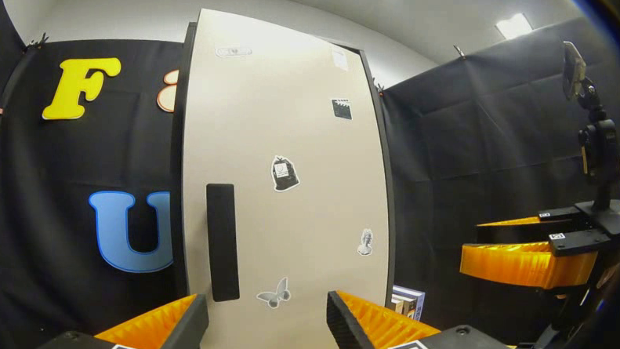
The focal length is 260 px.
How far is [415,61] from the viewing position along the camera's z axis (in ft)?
7.045

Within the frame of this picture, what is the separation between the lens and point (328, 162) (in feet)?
1.333

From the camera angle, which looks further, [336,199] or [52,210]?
[52,210]

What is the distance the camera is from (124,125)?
664 millimetres

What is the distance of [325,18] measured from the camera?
158.2cm

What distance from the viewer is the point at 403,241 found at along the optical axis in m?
1.276

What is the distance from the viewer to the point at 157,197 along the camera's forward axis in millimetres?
696

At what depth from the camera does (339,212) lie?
400 millimetres

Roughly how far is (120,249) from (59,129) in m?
0.536

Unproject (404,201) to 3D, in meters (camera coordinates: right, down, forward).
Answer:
(0.536, 0.170, 1.343)

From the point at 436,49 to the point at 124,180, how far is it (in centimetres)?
294.9

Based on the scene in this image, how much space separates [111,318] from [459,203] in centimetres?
159.7

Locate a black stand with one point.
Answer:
(598, 143)

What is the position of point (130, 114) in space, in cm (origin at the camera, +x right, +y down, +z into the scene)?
(-60.7, -24.6, 68.1)

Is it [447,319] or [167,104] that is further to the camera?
[447,319]

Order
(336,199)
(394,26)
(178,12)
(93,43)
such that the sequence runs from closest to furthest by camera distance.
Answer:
(336,199)
(93,43)
(178,12)
(394,26)

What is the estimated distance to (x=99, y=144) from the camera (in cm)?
61.0

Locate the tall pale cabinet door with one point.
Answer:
[296,222]

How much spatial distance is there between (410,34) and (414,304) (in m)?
2.479
